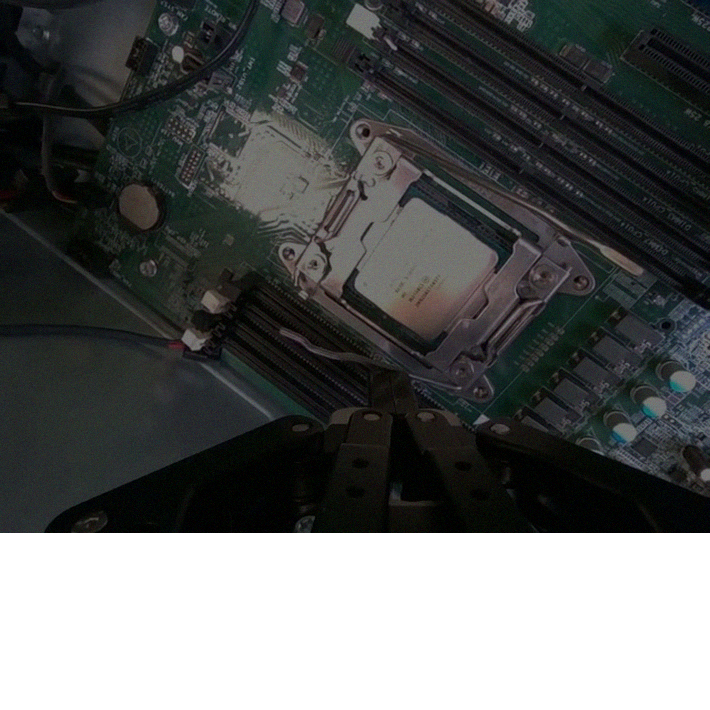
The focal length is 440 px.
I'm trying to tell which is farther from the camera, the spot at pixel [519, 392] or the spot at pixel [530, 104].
spot at pixel [519, 392]
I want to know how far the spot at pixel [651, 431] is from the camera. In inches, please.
6.3
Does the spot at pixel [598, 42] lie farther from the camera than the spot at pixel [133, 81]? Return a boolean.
False
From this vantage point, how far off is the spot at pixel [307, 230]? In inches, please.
6.9
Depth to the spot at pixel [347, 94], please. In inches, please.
6.2
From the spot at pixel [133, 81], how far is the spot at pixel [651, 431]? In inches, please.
9.6
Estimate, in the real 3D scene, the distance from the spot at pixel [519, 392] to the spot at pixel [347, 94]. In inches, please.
5.1
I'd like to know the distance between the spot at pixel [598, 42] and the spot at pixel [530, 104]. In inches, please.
1.0
